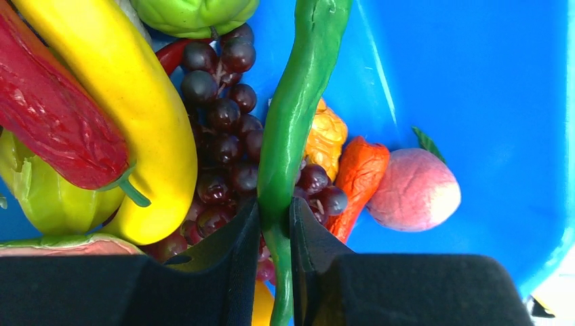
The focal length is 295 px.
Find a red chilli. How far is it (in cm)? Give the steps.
Pixel: (54, 130)
Endpoints: (25, 145), (85, 91)
Span in the image = sqrt((85 - 25)^2 + (145 - 91)^2) = 81 px
Actual span: about 2.6 cm
Depth = focal length * actual span / span in the image = 295 * 2.6 / 81 = 9.5 cm
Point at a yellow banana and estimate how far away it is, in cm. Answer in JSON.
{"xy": [136, 115], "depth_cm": 12.0}
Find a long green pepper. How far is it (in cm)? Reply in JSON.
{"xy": [292, 130], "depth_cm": 11.6}
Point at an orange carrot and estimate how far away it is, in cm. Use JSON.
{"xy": [359, 173], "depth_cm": 23.0}
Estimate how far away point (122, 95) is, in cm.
11.4
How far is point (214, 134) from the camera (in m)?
0.18
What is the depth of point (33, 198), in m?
0.12
